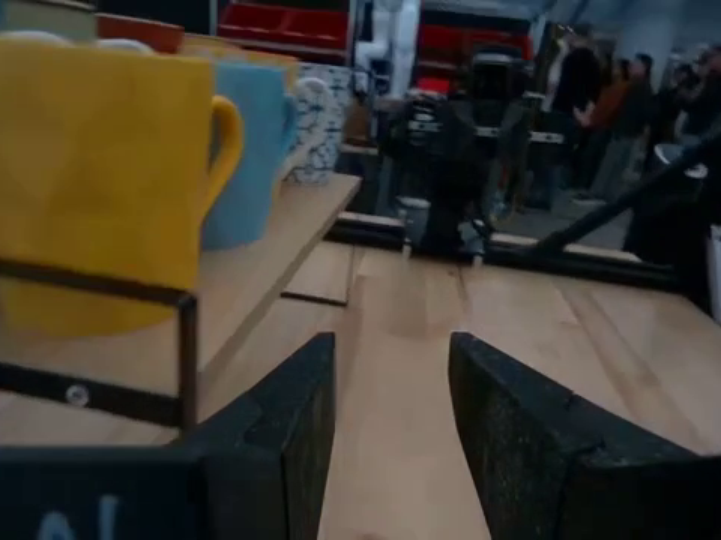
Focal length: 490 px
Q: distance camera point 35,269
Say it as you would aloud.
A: fifteen centimetres
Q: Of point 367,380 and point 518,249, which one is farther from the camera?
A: point 518,249
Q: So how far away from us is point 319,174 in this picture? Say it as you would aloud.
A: forty-five centimetres
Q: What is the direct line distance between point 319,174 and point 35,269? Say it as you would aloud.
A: thirty-two centimetres
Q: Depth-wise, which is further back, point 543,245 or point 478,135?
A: point 543,245
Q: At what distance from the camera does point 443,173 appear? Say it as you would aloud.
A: seventy-one centimetres
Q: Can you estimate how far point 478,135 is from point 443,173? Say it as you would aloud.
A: fifteen centimetres
